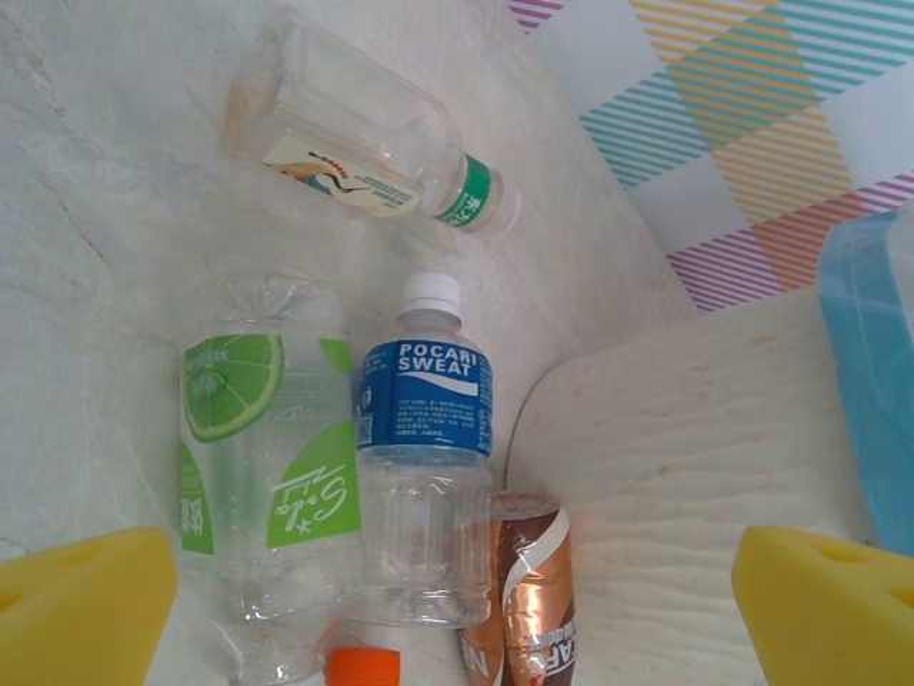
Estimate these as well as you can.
<question>If the lime-labelled bottle at pixel (264,473) were slid straight toward the blue-labelled bottle at pixel (424,458), would it move right or left across the image?</question>
<answer>Right.</answer>
<question>Of the two ends of the x-interval covering the blue-labelled bottle at pixel (424,458) and the lime-labelled bottle at pixel (264,473), which, right or left, is set by the blue-labelled bottle at pixel (424,458)?</question>
<answer>Right.</answer>
